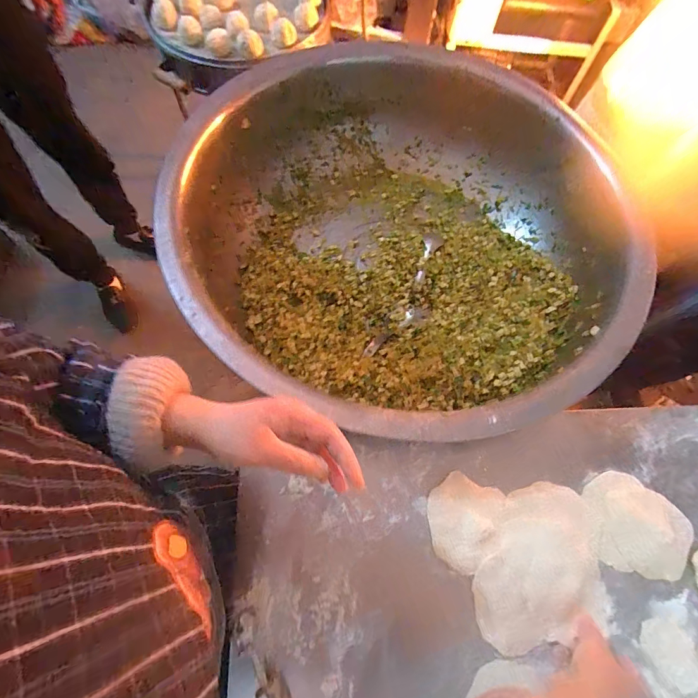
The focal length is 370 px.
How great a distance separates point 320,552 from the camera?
0.44 metres

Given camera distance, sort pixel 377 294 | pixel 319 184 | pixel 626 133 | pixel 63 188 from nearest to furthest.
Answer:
pixel 377 294
pixel 319 184
pixel 626 133
pixel 63 188

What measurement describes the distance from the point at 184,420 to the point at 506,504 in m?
0.40

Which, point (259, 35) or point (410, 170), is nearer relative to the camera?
point (410, 170)

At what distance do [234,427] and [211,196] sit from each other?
516 millimetres

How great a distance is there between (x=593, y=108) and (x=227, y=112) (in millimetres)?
1167

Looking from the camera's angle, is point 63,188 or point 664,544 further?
point 63,188

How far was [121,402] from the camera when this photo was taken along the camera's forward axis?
28.8cm

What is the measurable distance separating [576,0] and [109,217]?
212.2 centimetres

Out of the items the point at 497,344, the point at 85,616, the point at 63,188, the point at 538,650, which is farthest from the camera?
the point at 63,188

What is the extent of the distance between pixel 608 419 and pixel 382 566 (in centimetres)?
38.0

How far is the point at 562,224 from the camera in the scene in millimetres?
710

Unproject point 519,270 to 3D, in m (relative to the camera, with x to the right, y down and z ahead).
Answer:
(0.310, -0.143, 0.666)

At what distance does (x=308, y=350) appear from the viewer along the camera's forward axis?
563 mm

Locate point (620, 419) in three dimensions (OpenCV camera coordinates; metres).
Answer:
(0.391, 0.102, 0.527)

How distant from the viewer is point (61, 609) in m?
0.15

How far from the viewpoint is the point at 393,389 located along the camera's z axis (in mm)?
520

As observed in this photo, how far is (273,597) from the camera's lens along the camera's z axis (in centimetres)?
42.6

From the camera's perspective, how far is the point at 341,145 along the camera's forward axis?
0.80 m

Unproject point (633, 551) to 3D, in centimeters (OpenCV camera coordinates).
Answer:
(35.1, 25.0, 45.1)

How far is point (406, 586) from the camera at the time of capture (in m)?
0.43

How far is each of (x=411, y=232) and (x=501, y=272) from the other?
0.20 metres

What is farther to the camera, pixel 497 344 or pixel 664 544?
pixel 497 344
